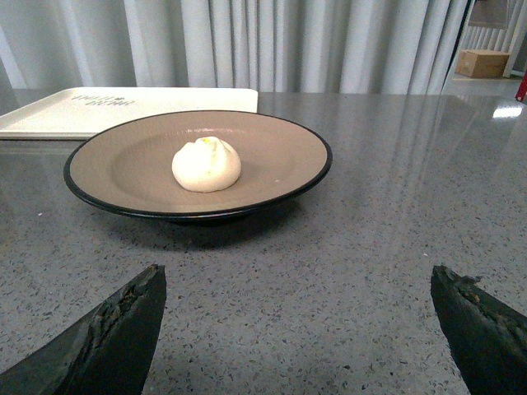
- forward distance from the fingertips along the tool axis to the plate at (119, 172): 7.1 inches.
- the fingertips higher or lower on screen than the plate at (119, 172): Lower.
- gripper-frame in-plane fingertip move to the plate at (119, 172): Left: 5.2 inches, then down: 1.9 inches.
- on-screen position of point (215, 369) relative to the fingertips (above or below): Below.
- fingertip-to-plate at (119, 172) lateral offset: Left: 5.2 inches.
